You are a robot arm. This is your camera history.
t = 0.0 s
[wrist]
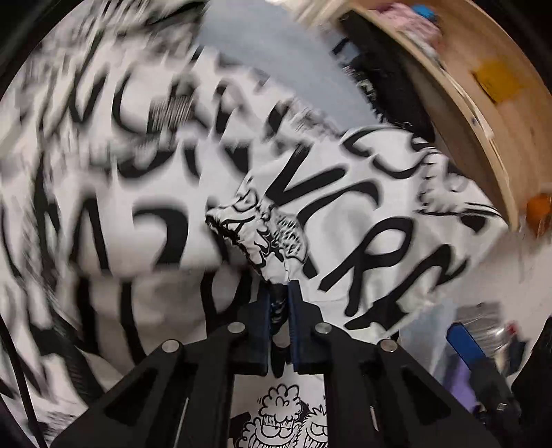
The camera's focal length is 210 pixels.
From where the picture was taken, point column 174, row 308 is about 10.9 cm away.
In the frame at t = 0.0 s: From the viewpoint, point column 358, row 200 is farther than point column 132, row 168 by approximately 4.7 cm.
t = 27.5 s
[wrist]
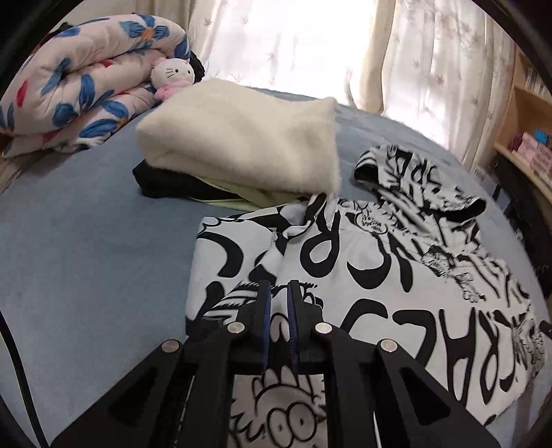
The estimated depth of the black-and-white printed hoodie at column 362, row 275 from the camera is 18.2 cm.
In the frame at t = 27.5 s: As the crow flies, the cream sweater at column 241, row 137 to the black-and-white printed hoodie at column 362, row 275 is 19.7 cm.
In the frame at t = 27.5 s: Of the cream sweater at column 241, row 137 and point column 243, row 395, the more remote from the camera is the cream sweater at column 241, row 137.
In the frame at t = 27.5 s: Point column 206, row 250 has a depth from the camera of 18.0 cm.
